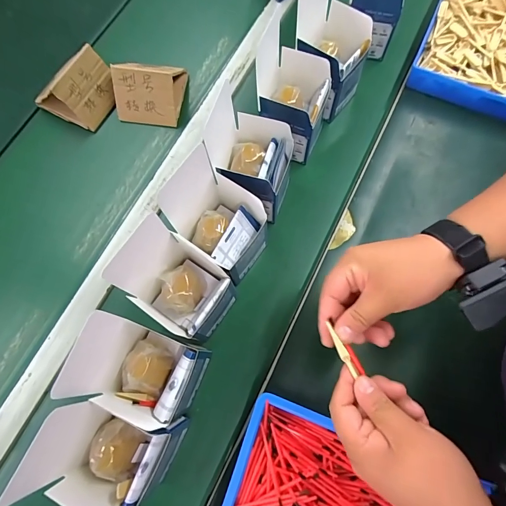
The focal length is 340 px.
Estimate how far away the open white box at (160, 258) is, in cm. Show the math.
Endpoints: (126, 241), (221, 321)
Actual span ≈ 15.0 cm
Span in the image = √((221 − 126)² + (321 − 241)²) = 124 px
Depth = focal length × actual span ÷ span in the image = 340 × 15.0 ÷ 124 = 41.1 cm
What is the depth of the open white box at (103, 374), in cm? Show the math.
Endpoints: (70, 350), (194, 397)
Actual span ≈ 14.3 cm
Span in the image = √((194 − 70)² + (397 − 350)²) = 133 px
Depth = focal length × actual span ÷ span in the image = 340 × 14.3 ÷ 133 = 36.6 cm
